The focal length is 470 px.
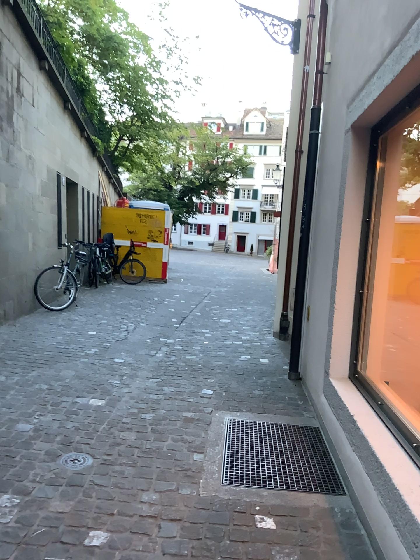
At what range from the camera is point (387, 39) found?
2.23 metres

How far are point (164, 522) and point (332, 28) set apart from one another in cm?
397

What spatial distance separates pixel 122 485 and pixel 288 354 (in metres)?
2.77

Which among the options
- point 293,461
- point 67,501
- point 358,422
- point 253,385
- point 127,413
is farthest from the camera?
point 253,385

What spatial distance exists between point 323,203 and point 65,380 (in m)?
2.59

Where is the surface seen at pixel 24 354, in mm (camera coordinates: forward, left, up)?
(4445, 1764, -767)

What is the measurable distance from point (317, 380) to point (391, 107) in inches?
79.9

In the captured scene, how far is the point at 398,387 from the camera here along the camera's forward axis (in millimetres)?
2910

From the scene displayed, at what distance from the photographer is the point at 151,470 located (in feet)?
8.24

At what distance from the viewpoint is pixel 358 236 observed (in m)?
3.15

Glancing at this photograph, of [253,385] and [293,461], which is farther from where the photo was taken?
[253,385]

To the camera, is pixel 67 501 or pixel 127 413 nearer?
pixel 67 501

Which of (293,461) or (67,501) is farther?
(293,461)

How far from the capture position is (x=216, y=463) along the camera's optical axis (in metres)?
2.64

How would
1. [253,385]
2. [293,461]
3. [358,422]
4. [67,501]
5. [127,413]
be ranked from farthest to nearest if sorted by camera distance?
[253,385]
[127,413]
[293,461]
[358,422]
[67,501]

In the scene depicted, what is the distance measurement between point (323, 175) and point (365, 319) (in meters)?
1.41

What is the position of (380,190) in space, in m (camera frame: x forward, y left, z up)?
(3.07, -1.13, 0.55)

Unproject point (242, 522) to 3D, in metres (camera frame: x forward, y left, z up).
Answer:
(2.11, -0.15, -1.13)

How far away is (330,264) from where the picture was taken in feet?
11.6

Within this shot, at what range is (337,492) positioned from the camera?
2387 millimetres

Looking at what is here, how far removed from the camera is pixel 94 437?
2850 millimetres

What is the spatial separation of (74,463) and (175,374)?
188 centimetres

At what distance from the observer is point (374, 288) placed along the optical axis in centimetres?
316
